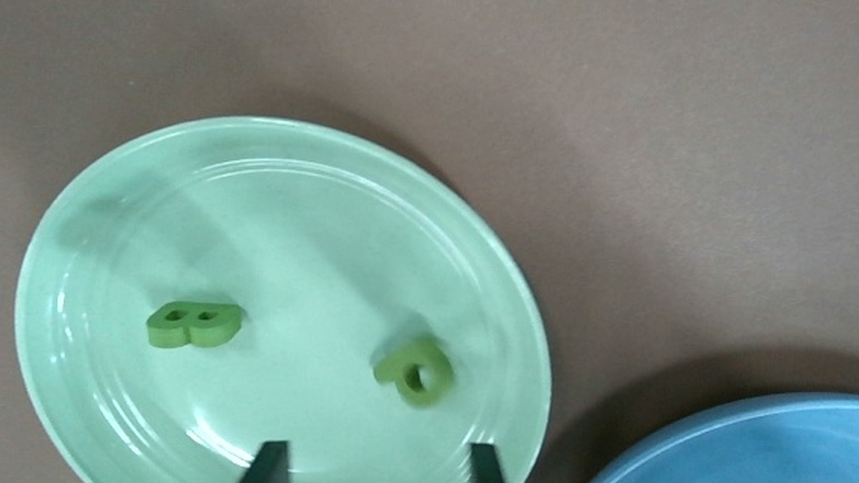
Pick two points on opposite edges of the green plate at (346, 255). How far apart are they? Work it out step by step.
Real span ≈ 19.2 cm
Edge pixels: (27, 251), (540, 441)
Apparent span = √((540 − 27)² + (441 − 251)²) = 547 px
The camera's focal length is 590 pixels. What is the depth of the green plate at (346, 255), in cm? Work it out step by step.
Depth = focal length × real span ÷ apparent span = 590 × 19.2 ÷ 547 = 20.7 cm
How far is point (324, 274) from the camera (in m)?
0.221
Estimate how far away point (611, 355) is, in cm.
22.8
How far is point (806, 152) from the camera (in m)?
0.194
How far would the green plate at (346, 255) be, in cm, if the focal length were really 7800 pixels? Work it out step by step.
Depth = focal length × real span ÷ apparent span = 7800 × 19.2 ÷ 547 = 273.8 cm
